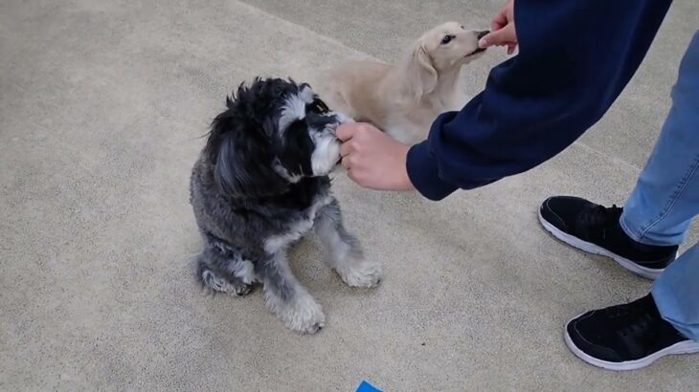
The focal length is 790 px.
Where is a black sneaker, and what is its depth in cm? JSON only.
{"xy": [602, 234], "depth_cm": 152.2}
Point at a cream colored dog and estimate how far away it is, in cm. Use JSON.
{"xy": [406, 83], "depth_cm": 159.9}
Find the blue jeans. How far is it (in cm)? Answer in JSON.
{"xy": [674, 201], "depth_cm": 136.6}
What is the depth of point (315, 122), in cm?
121.9
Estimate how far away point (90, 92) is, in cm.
186.1
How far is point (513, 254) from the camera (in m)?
1.554
